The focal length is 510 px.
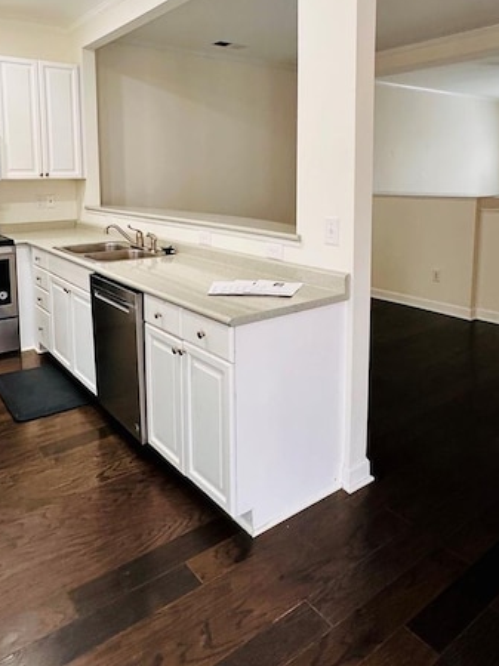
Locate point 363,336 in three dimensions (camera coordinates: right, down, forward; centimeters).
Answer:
(51, -2, 237)

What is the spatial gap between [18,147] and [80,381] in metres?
2.13

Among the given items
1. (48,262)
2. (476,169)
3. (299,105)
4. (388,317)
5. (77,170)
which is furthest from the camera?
(476,169)

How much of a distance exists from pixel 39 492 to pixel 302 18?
8.20ft

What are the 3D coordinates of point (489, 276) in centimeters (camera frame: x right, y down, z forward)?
(234, -63, 505)

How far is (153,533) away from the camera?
2236 millimetres

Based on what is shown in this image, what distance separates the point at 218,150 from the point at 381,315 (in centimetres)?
264

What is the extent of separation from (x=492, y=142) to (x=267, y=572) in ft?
29.6

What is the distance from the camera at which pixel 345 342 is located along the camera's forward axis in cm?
234

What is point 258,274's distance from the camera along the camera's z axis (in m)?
2.56

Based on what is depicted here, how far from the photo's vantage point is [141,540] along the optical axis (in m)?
2.19

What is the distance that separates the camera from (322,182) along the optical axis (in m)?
2.24

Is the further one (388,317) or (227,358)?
(388,317)

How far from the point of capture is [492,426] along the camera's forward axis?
10.4ft

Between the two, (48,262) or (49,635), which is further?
(48,262)

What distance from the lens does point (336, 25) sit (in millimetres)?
1973

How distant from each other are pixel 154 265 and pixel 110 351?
0.53 m

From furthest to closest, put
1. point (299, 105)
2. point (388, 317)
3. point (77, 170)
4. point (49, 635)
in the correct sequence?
point (388, 317) → point (77, 170) → point (299, 105) → point (49, 635)

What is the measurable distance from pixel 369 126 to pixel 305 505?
167cm

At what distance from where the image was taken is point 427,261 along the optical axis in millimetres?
5418

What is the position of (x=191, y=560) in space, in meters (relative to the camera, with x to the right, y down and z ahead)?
(-0.22, 0.81, 2.11)

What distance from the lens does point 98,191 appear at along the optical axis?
4.49 m

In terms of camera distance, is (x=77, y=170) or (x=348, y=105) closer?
(x=348, y=105)
